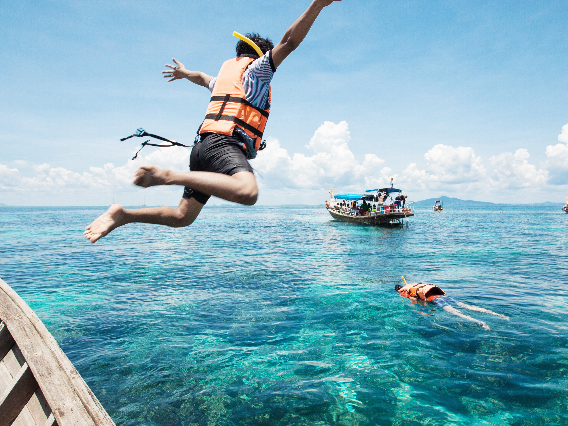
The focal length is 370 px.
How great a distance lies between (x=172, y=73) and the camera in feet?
16.2

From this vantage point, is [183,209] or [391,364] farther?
[391,364]

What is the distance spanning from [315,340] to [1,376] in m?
6.34

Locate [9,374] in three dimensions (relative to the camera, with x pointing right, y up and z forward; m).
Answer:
(-2.56, -1.51, 3.62)

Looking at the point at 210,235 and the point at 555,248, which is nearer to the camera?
the point at 555,248

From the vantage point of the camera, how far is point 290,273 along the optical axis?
1710 centimetres

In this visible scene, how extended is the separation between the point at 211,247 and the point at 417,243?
1672 cm

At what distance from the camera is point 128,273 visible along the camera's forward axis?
17.9 meters

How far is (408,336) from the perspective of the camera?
344 inches

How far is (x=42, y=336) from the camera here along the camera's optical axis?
363 cm

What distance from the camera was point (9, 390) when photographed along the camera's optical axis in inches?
123

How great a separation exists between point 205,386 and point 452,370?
15.3 ft

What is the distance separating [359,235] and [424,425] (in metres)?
32.9

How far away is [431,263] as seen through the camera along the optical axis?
19.6m

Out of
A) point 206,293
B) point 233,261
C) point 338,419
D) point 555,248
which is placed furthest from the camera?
point 555,248

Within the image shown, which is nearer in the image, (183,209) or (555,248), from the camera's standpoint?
(183,209)

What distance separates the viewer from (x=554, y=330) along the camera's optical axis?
8.72 m

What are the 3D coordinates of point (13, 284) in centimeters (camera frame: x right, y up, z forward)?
(-1073, -287, 1541)

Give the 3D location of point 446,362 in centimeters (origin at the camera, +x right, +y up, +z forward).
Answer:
(331, -303, 725)

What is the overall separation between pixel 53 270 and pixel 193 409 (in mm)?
16347

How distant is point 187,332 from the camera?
9.45 metres

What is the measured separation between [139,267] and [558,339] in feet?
58.5

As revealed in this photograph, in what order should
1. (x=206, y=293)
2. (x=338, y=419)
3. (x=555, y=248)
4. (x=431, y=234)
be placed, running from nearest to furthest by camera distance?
(x=338, y=419) < (x=206, y=293) < (x=555, y=248) < (x=431, y=234)
